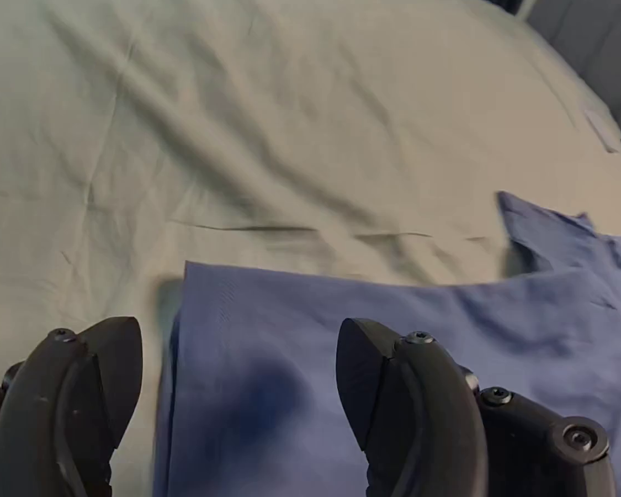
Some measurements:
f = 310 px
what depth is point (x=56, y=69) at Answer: Looks like 15.3 cm.
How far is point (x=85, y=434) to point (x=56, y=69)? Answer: I'd say 24.5 cm.
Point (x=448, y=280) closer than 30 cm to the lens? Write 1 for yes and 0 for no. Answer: 1
